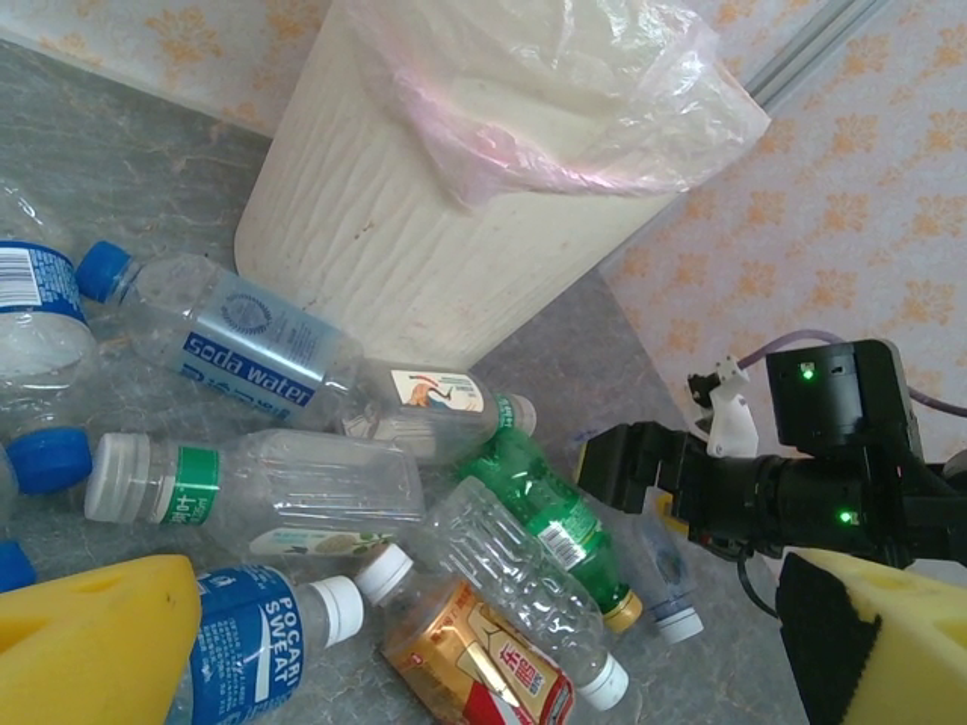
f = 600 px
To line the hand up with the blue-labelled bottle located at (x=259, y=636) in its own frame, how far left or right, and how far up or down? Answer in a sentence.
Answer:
Move the gripper 8.9 cm to the left and 12.9 cm down.
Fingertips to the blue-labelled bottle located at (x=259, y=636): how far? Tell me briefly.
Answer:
18.3 cm, roughly.
